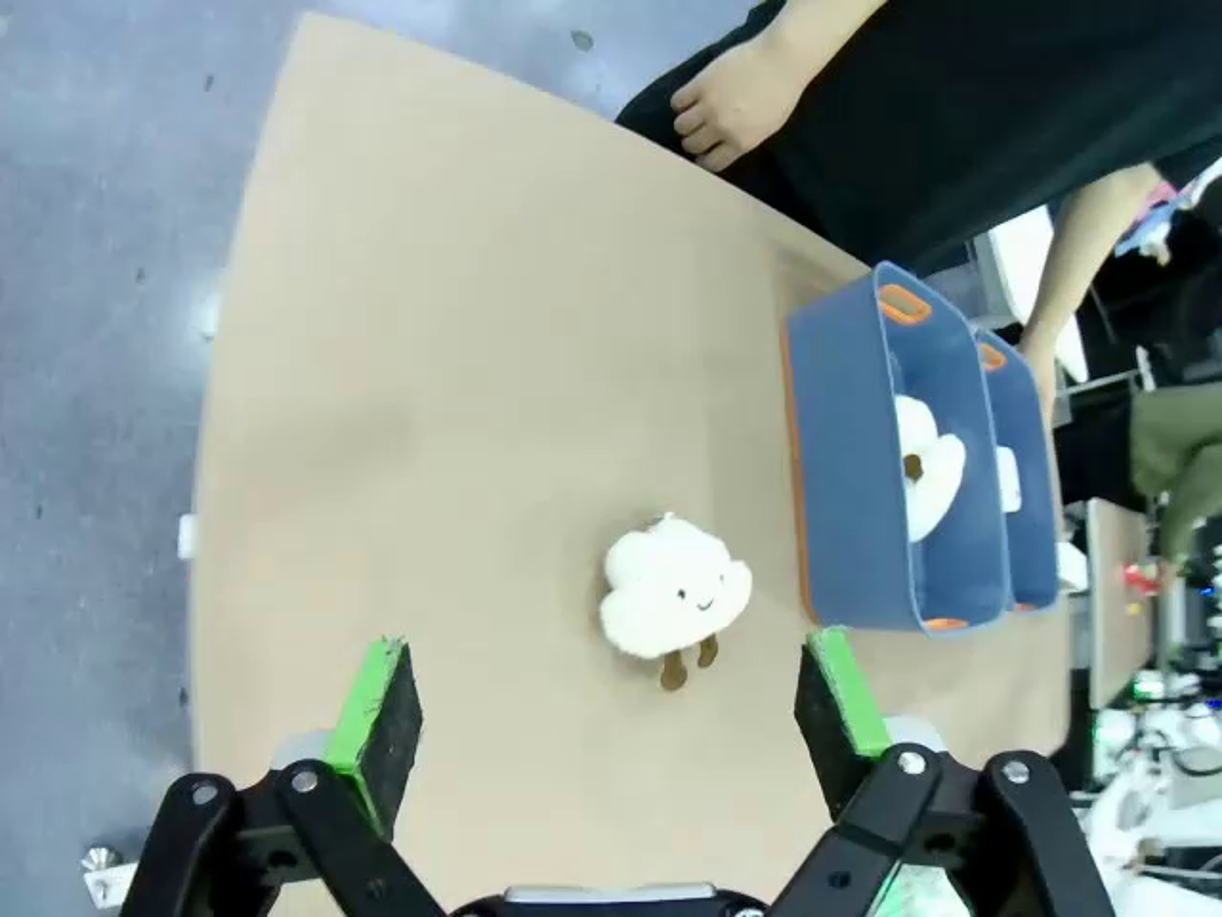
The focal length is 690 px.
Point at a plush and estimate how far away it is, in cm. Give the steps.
Location: (680, 591)
Opposite edges: (624, 651), (715, 538)
Size in pixels = sqrt((715 - 624)^2 + (651 - 538)^2) = 145 px
True size ≈ 8.4 cm
Distance from the camera = focal length * true size / size in pixels = 690 * 8.4 / 145 = 40.0 cm
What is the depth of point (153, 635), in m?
0.866
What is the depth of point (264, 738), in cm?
25.7
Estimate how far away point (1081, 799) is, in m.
1.433
